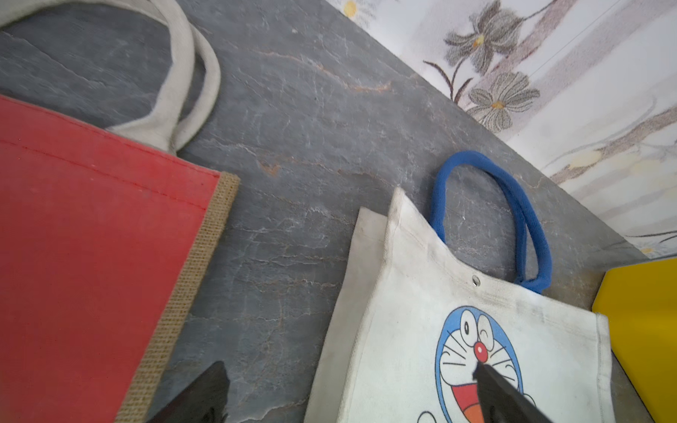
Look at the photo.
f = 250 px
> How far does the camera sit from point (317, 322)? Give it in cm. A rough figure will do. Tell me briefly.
19cm or so.
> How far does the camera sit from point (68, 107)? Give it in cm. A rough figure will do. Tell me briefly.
16cm or so.
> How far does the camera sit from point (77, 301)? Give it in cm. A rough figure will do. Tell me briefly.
13cm or so.
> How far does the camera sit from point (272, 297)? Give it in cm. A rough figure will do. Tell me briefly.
18cm or so.
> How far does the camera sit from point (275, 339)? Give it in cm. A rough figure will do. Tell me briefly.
17cm or so.
